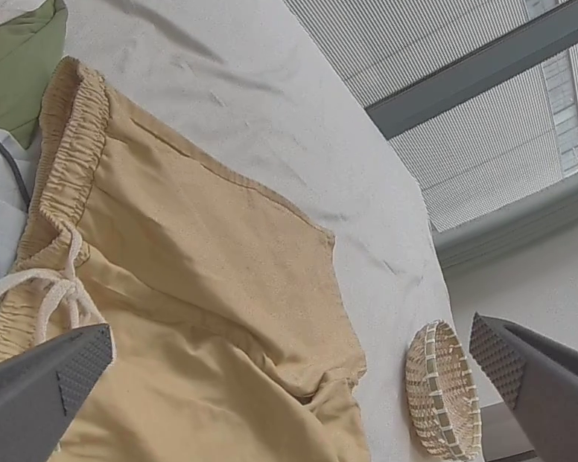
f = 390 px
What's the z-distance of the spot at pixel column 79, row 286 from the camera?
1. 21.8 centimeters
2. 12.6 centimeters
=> 1
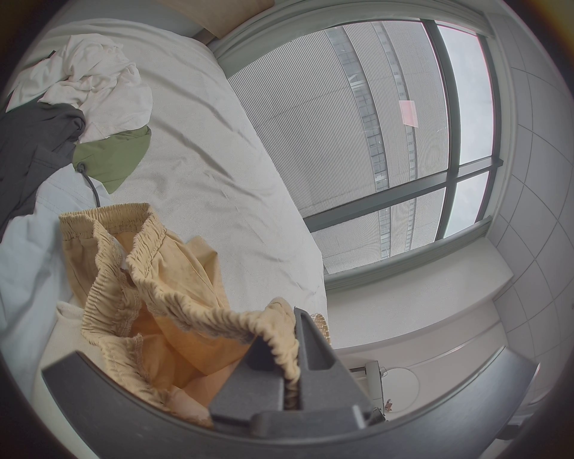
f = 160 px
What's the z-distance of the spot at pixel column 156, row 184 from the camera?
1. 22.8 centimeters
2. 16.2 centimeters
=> 1
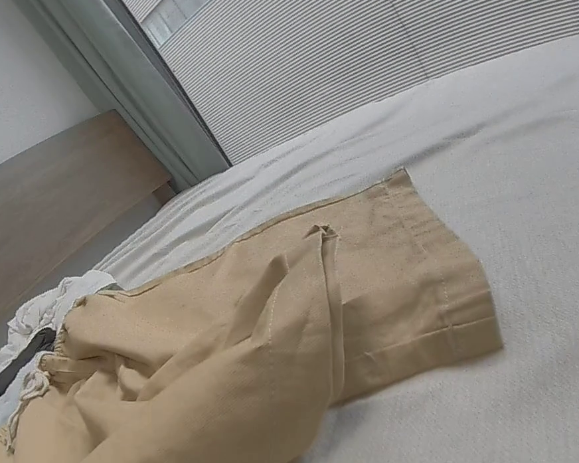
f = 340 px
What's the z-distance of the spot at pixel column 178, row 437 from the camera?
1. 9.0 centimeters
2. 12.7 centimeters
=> 1
